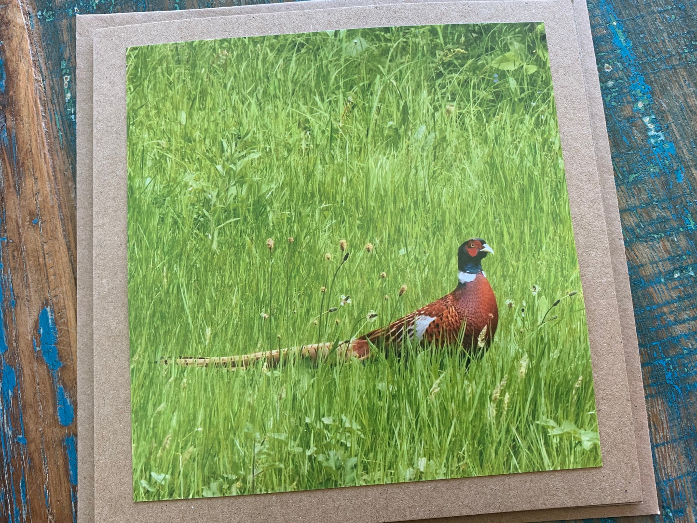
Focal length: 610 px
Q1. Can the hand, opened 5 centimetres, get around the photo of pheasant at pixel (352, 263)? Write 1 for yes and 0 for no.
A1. 0

